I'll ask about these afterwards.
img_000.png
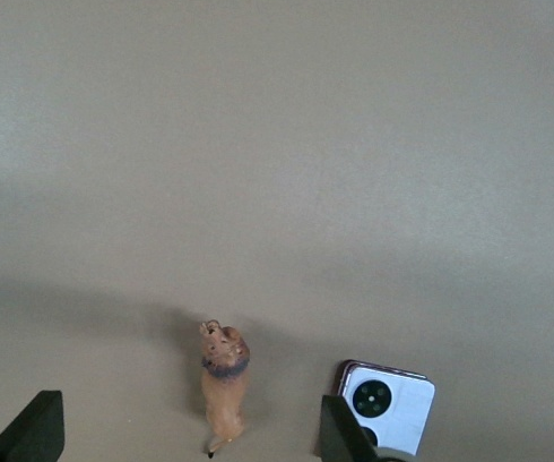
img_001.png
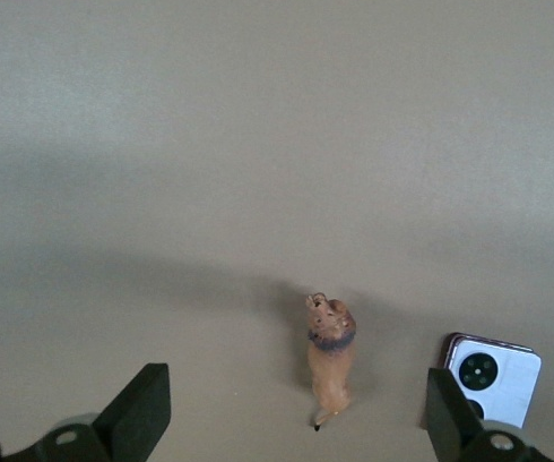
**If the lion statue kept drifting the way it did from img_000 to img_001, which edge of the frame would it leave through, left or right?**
Right.

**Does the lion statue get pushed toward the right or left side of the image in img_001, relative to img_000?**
Right.

